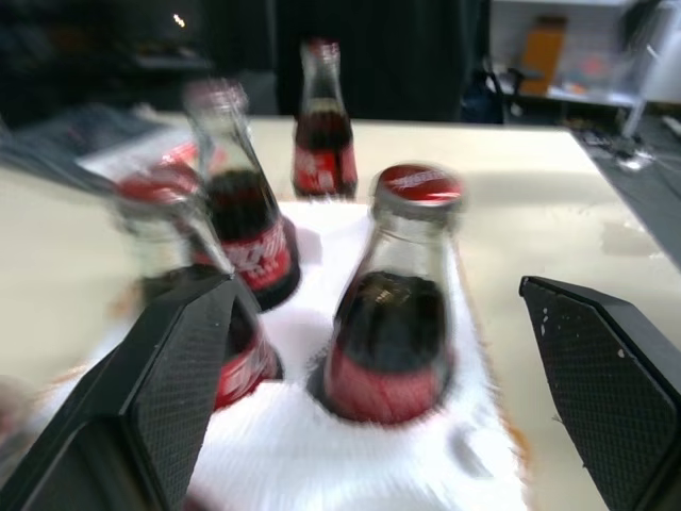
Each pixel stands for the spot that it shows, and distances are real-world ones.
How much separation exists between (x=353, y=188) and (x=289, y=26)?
1.916 ft

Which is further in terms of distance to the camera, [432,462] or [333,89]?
[333,89]

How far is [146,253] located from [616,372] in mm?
135

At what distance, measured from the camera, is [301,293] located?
25.4 centimetres

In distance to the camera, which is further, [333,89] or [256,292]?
[333,89]

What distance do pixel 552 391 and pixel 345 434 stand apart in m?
0.09

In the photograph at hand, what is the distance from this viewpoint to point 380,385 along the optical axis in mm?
161

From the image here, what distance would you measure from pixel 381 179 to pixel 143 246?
83 mm

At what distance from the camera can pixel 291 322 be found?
237 mm

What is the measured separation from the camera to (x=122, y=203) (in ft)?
0.43

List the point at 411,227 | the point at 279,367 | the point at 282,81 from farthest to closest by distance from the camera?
the point at 282,81, the point at 279,367, the point at 411,227

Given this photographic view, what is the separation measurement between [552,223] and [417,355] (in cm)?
34.9

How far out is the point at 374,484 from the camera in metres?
0.15

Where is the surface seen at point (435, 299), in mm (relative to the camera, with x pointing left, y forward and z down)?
(-35, 155, 15)

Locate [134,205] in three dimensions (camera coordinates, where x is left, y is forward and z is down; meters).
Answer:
(0.064, 0.131, -0.016)

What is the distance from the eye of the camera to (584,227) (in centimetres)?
43.5

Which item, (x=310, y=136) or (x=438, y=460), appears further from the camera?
(x=310, y=136)

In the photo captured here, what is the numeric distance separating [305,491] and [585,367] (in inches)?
4.31

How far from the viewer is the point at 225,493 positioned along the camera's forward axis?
0.15 meters

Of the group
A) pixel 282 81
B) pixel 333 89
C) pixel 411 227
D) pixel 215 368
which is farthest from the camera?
pixel 282 81

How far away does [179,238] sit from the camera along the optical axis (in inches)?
5.70

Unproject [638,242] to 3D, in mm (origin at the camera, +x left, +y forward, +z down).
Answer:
(-300, 416, -16)

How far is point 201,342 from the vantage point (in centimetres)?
7.9
